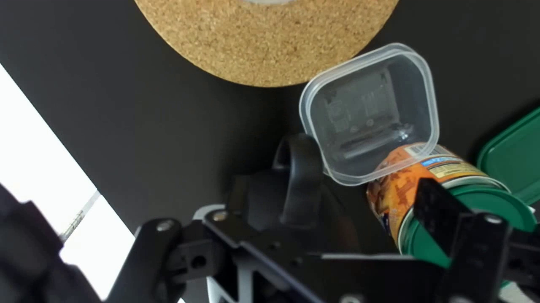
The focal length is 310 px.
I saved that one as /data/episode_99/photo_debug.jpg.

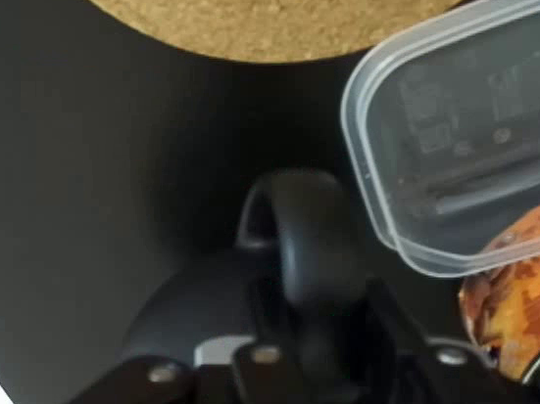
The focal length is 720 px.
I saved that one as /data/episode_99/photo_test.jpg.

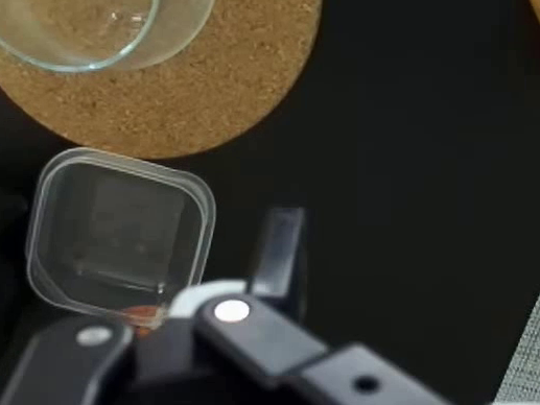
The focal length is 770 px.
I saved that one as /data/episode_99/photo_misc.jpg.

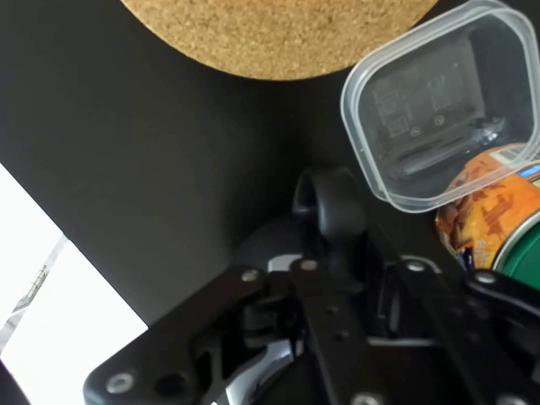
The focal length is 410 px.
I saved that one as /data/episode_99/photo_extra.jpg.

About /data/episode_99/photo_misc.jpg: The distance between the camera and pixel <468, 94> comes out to 403 millimeters.
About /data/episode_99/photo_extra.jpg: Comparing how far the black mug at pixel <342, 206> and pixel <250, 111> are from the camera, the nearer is the black mug at pixel <342, 206>.
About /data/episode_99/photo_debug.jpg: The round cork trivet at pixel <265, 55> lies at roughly 207 millimeters from the camera.
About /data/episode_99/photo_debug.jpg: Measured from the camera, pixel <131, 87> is 216 millimeters away.
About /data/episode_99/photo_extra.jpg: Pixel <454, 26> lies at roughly 178 millimeters from the camera.
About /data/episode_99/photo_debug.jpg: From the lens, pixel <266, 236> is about 96 millimeters away.
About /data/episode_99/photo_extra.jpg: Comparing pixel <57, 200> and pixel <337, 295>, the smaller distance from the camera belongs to pixel <337, 295>.
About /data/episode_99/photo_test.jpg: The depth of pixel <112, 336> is 298 millimeters.
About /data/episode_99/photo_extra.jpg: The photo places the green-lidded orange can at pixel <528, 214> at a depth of 197 millimeters.
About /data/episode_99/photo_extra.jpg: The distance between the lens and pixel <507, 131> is 214 millimeters.
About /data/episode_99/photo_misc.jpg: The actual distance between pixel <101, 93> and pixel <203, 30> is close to 63 millimeters.
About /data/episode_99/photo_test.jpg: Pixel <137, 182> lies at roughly 262 millimeters from the camera.
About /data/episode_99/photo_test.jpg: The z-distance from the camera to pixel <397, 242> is 256 millimeters.
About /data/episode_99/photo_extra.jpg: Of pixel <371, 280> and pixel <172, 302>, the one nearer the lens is pixel <371, 280>.
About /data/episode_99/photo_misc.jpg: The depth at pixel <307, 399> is 91 millimeters.
